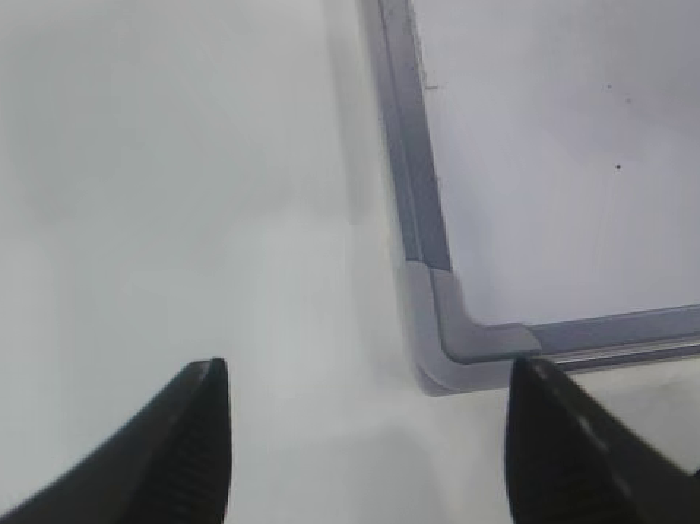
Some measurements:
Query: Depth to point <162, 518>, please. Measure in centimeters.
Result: The camera is 8.7 centimeters from point <162, 518>.
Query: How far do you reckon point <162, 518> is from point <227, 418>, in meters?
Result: It comes to 0.032 meters.
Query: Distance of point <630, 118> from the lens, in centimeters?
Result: Roughly 27.1 centimeters from the viewpoint.
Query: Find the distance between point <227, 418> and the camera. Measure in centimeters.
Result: Close to 11.8 centimeters.
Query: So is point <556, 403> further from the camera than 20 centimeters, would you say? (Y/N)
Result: N.
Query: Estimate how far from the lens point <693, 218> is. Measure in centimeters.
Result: It's 26.4 centimeters away.
